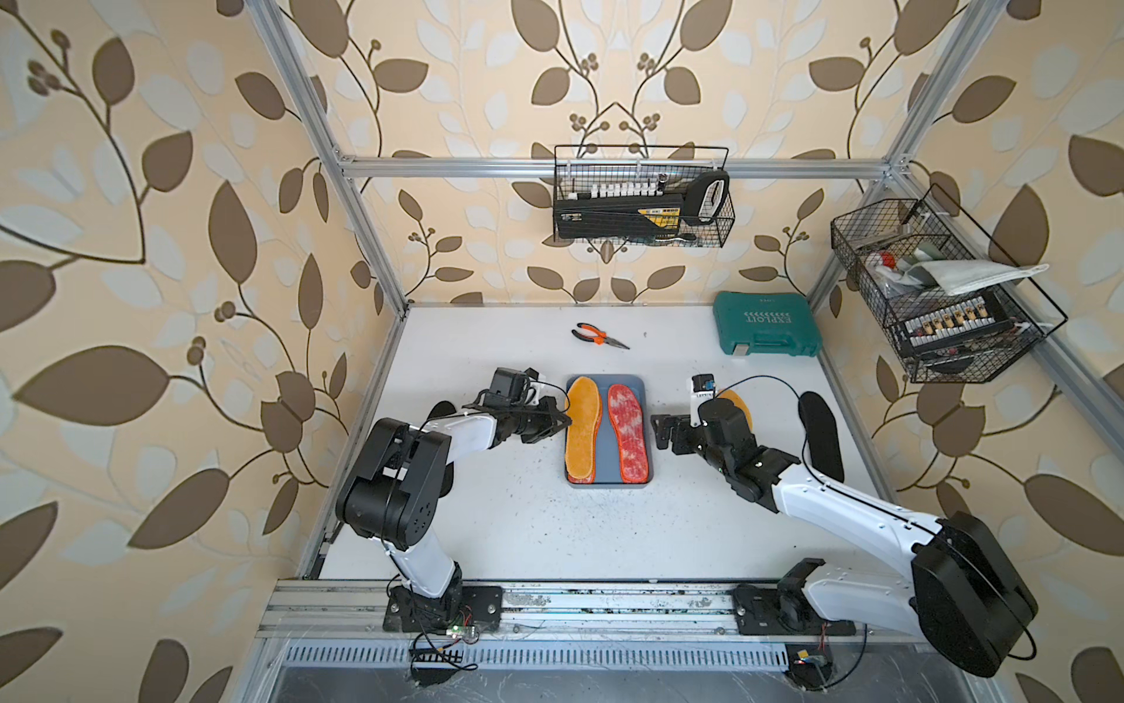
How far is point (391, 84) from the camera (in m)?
0.83
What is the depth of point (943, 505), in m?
0.83
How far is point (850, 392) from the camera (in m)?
1.10
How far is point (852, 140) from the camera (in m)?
0.91
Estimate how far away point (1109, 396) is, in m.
0.55
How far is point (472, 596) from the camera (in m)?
0.76
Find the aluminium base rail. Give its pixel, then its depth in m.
(286, 608), 0.771 m
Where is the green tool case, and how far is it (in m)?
(746, 322), 1.134 m
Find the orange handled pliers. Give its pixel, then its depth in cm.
(599, 337), 114.4 cm
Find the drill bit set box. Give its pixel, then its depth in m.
(979, 315), 0.663 m
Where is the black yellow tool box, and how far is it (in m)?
(578, 215), 0.840 m
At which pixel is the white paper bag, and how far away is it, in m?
(950, 277), 0.652 m
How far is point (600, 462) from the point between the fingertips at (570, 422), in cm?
11.2
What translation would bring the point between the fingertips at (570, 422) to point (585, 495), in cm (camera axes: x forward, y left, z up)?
-5.2, -3.1, -14.2
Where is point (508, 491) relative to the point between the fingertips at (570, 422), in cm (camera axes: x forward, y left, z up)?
-4.0, 12.9, -13.8
